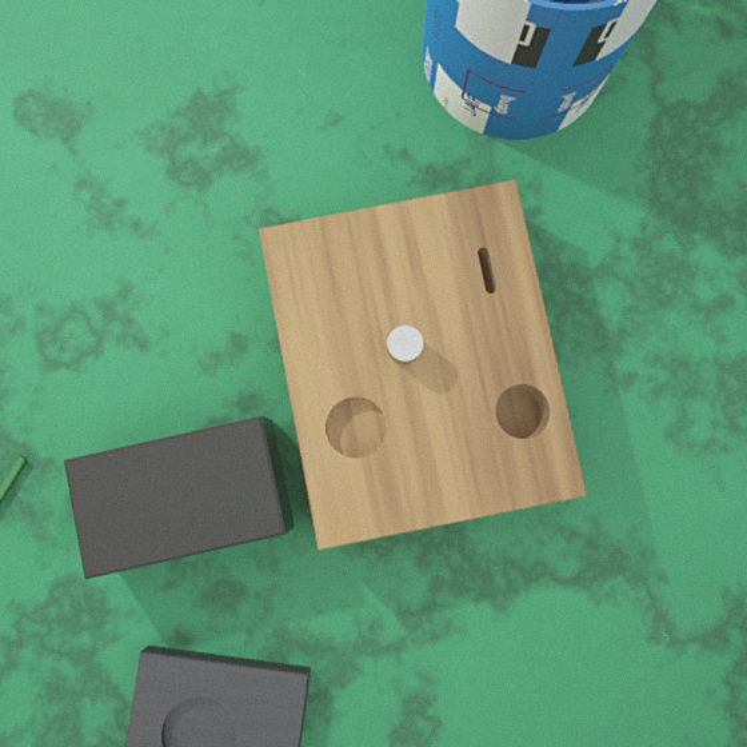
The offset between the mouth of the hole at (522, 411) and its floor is 18 millimeters.
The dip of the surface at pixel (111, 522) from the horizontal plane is 0°.
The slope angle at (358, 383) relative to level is 0°.
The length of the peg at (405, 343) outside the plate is 15 millimeters.
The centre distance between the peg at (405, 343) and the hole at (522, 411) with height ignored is 58 millimeters.
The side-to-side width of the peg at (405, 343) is 15 millimeters.
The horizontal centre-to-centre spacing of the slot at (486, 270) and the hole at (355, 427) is 90 millimeters.
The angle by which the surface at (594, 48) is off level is 90°.
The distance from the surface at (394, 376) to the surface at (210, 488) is 92 millimeters.
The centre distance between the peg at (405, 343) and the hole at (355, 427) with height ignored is 40 millimeters.
